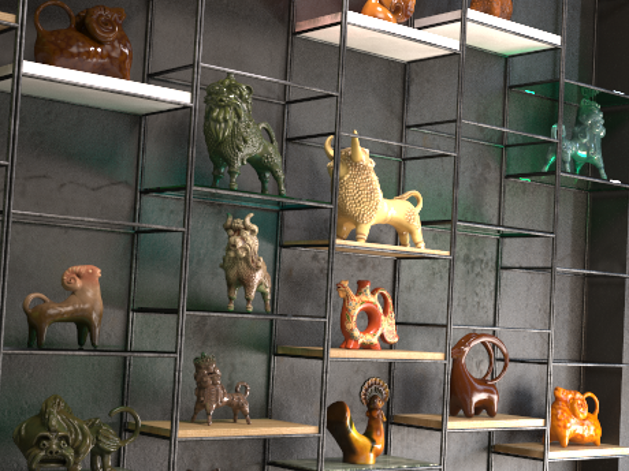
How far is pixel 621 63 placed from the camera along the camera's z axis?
4.69 meters

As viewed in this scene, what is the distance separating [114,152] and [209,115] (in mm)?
285

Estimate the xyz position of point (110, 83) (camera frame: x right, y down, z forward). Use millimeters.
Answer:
(-519, -388, 3157)

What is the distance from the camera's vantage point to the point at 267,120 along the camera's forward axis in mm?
3780

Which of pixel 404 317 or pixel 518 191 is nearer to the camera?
pixel 404 317

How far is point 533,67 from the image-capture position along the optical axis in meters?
4.54

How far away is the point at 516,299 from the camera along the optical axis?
4458 mm

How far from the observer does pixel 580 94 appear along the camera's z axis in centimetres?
450

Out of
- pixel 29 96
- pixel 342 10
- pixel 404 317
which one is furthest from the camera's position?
pixel 404 317

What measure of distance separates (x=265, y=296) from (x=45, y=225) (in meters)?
0.65

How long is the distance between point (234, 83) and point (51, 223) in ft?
2.08

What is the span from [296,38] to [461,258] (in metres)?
1.01

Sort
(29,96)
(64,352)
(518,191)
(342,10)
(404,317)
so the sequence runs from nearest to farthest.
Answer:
(64,352) → (29,96) → (342,10) → (404,317) → (518,191)

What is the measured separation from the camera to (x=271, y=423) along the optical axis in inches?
140

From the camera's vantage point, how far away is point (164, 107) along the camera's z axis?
3.36m

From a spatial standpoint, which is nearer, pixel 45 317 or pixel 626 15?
pixel 45 317

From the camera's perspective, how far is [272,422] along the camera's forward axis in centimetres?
362

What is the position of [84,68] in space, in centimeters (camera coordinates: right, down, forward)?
(-59, -43, 319)

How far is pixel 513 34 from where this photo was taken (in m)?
4.13

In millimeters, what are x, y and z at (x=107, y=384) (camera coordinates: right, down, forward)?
(-573, 415, 3426)

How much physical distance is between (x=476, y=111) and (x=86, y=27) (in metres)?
1.64

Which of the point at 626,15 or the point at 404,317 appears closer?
the point at 404,317

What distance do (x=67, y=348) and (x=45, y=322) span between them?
4.1 inches
